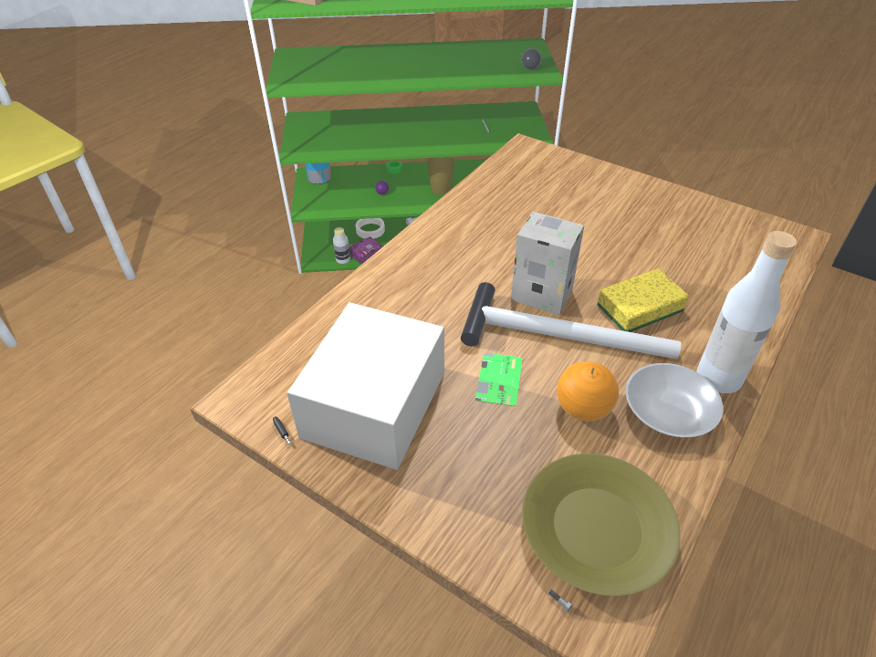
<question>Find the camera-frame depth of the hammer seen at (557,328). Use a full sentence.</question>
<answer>From the viewpoint of this photo, the hammer seen at (557,328) is 92.7 cm away.</answer>
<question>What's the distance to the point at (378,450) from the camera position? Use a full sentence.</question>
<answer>The point at (378,450) lies at roughly 77.4 cm from the camera.</answer>
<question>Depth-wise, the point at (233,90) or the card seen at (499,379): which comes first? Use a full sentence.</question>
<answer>Comparing the point at (233,90) and the card seen at (499,379), the smaller distance from the camera belongs to the card seen at (499,379).</answer>
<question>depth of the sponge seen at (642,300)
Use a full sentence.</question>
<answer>The distance between the lens and the sponge seen at (642,300) is 95.1 cm.</answer>
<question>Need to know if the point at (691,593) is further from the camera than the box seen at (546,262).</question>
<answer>yes</answer>
